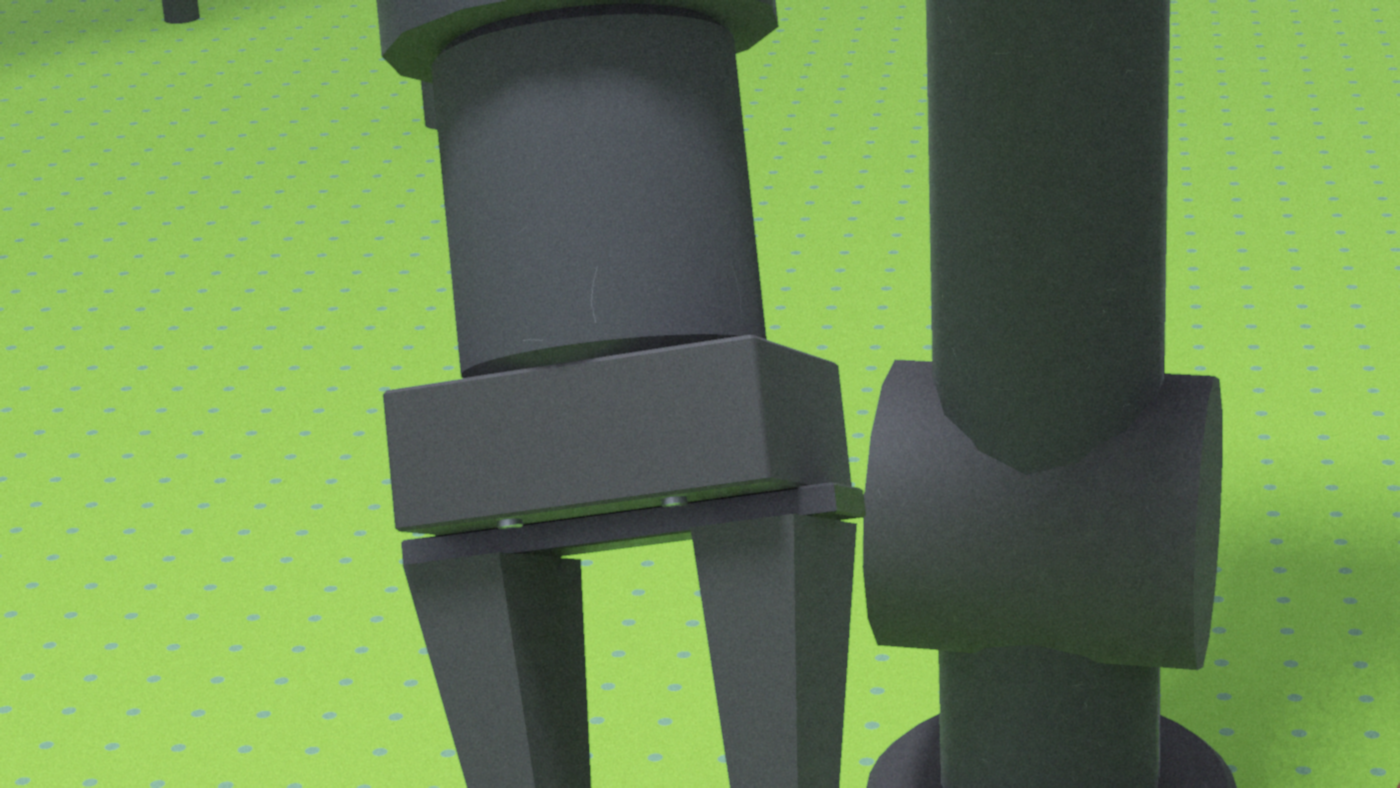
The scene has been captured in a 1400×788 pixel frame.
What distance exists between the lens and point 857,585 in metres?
1.30

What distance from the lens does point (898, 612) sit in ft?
3.29

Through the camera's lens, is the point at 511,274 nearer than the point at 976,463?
Yes

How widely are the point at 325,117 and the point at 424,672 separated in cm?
81.6

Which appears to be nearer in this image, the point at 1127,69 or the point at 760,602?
the point at 760,602

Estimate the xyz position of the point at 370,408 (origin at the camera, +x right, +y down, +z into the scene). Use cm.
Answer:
(-17.5, 0.8, 151.6)

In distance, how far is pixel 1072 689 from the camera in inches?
39.77

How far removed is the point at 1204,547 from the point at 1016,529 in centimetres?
7.2

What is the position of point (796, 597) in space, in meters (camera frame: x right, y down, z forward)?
(0.018, 0.038, 0.538)

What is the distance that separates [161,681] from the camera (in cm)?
125.2

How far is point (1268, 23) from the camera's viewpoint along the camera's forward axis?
2.07 metres

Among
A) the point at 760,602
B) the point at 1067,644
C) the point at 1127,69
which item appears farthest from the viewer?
the point at 1067,644

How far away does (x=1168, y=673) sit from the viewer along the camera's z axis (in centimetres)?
121.0

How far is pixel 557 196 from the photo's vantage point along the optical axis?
548mm

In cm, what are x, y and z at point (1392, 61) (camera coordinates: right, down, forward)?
(47.7, -22.9, 197.0)

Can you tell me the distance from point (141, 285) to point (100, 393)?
0.16 m

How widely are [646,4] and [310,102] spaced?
4.896 feet

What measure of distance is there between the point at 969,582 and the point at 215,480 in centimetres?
56.8

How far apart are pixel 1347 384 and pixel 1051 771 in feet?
1.69

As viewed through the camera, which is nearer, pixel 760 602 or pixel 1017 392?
pixel 760 602

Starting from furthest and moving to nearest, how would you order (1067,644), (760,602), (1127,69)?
(1067,644), (1127,69), (760,602)

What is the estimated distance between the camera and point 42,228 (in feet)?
5.93

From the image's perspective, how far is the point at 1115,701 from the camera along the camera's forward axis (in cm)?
101.8
